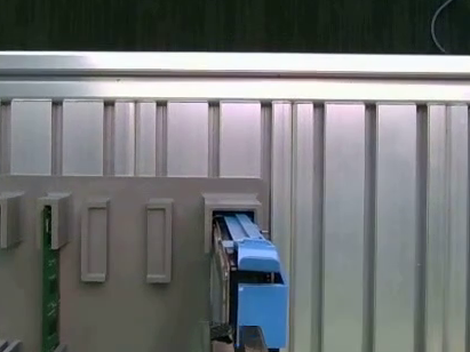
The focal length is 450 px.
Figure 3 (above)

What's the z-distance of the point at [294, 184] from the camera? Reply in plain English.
The distance between the lens and the point at [294, 184] is 13.7 in.

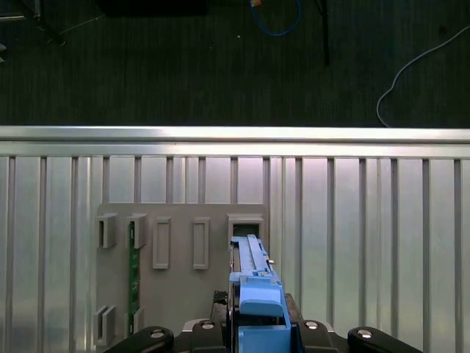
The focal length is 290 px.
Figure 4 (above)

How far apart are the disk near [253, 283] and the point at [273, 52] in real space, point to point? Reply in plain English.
The vector from the disk near [253, 283] to the point at [273, 52] has a length of 47.1 in.

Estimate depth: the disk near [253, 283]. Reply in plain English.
The distance from the camera to the disk near [253, 283] is 5.0 in.

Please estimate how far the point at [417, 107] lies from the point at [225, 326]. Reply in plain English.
The distance from the point at [417, 107] to the point at [225, 326] is 53.2 in.

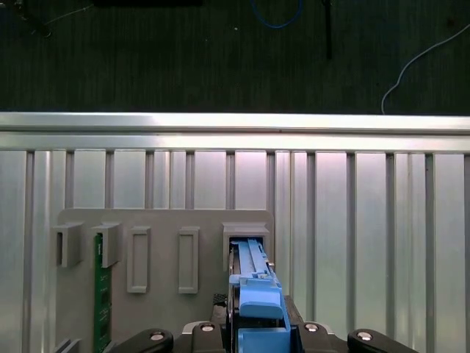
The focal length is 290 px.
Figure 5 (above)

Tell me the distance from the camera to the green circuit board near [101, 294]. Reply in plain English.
The z-distance from the camera to the green circuit board near [101, 294] is 10.1 in.

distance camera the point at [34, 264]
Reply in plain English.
The point at [34, 264] lies at roughly 11.0 in from the camera.

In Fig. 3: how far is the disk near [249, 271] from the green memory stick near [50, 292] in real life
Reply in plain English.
The green memory stick near [50, 292] and the disk near [249, 271] are 7.5 in apart.

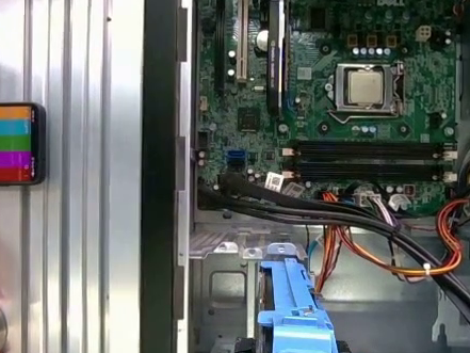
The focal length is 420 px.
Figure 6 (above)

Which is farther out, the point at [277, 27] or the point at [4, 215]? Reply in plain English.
Of the point at [277, 27] and the point at [4, 215], the one farther from the camera is the point at [4, 215].

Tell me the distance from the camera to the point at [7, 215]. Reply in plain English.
The point at [7, 215] sits 17.1 in from the camera.

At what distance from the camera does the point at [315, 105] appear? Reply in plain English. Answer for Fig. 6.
The z-distance from the camera to the point at [315, 105] is 15.5 in.

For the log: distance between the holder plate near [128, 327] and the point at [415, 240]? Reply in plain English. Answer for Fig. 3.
The straight-line distance between the holder plate near [128, 327] and the point at [415, 240] is 8.9 in.

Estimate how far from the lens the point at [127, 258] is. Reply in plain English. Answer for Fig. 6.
Seen from the camera, the point at [127, 258] lies at a depth of 16.6 in.

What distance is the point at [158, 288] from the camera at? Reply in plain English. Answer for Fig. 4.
The point at [158, 288] is at a depth of 13.6 in.

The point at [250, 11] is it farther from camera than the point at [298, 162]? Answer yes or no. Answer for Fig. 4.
Yes.

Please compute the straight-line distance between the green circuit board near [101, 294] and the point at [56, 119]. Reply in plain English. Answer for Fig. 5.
Measured point to point, the green circuit board near [101, 294] and the point at [56, 119] are 6.8 in apart.

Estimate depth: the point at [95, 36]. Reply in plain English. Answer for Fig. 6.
The point at [95, 36] appears at a camera distance of 17.0 in.

